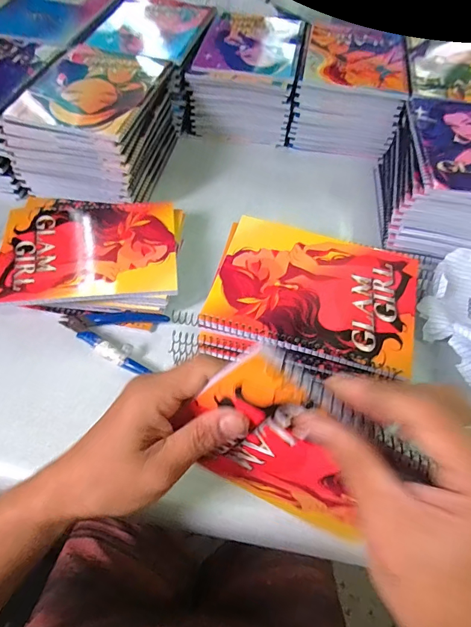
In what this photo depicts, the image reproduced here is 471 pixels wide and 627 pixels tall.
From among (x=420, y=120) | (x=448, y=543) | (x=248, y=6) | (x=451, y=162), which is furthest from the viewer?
(x=248, y=6)

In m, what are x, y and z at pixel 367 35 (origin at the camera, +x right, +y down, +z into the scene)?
(0.213, -0.450, 0.631)

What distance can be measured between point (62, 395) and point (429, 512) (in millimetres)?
345

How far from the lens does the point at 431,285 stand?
17.44 inches

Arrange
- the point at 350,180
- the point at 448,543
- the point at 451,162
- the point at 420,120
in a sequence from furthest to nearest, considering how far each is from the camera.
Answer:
the point at 350,180 → the point at 420,120 → the point at 451,162 → the point at 448,543

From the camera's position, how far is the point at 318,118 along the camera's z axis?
0.592 metres

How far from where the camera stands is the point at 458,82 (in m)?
0.556

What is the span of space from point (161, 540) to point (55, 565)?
0.401 feet

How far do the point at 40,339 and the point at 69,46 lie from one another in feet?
1.456

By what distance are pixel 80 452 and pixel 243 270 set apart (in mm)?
240

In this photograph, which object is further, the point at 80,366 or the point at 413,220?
the point at 413,220

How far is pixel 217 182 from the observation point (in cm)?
57.9

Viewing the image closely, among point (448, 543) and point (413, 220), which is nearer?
point (448, 543)

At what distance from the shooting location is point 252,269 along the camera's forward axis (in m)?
0.405

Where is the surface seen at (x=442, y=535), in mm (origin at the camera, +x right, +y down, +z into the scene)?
(79, 85, 149)

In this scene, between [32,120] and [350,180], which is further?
[350,180]

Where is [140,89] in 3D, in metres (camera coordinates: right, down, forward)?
(-0.124, -0.292, 0.509)

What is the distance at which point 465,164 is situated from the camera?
443 mm

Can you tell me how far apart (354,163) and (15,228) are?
1.618 ft

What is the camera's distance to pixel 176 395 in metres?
0.220

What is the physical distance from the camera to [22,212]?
18.59 inches

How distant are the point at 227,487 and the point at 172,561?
18.2 centimetres

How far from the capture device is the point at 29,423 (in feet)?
1.236
